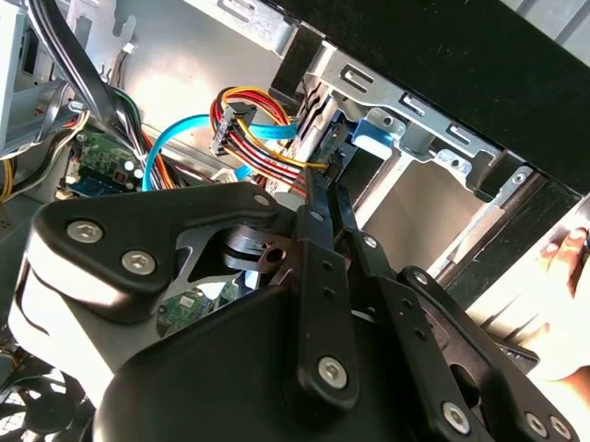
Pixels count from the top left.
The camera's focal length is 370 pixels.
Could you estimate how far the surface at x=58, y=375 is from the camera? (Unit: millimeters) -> 350 millimeters.
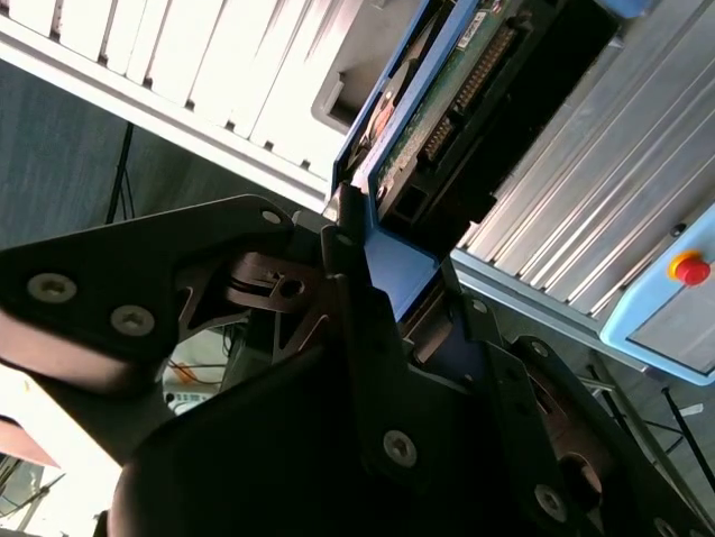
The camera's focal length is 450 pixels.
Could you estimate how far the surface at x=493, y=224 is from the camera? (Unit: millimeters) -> 479 millimeters.
